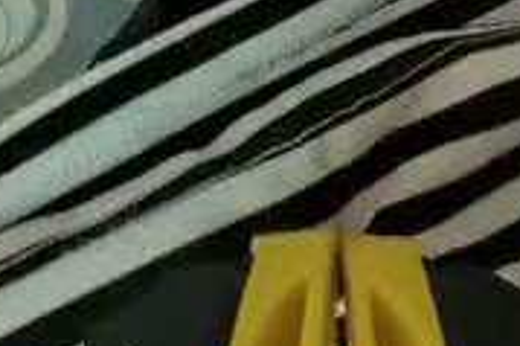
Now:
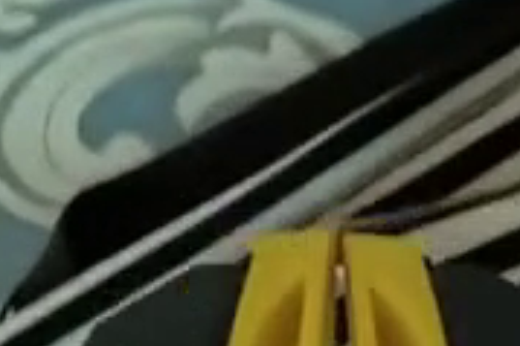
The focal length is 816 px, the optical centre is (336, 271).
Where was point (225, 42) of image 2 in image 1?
out of view
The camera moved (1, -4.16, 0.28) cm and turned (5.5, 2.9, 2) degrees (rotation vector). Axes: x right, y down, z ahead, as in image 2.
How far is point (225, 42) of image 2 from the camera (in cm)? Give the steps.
Same point in image 1: out of view, so can't triangulate
Depth by eye: about 25.2 cm
